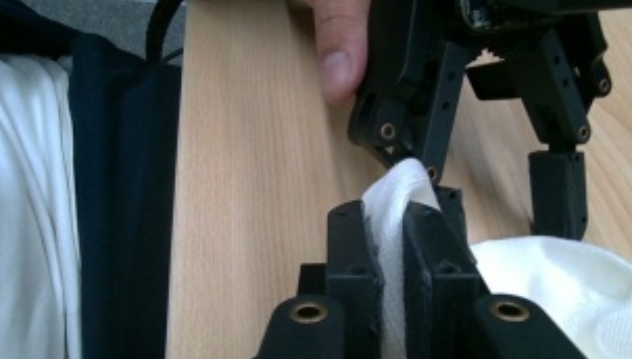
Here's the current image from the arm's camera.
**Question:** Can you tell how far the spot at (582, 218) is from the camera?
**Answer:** Roughly 7.3 in

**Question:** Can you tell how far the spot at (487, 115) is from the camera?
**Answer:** Roughly 9.5 in

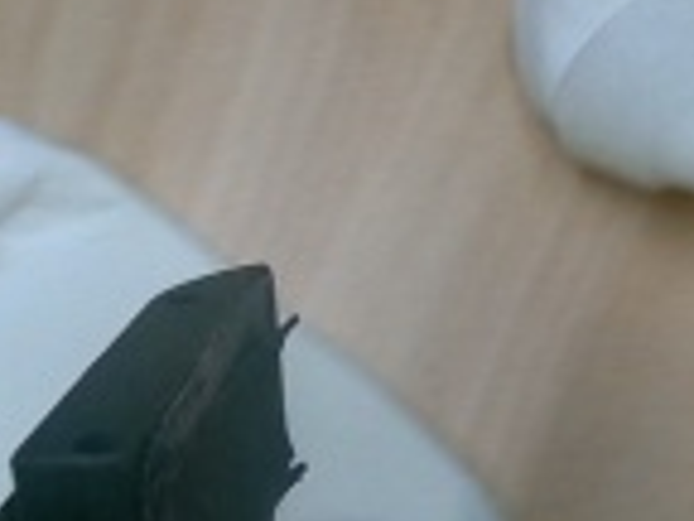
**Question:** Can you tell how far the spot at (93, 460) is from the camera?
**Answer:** Roughly 2.9 in

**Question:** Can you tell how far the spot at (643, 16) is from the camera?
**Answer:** Roughly 5.7 in

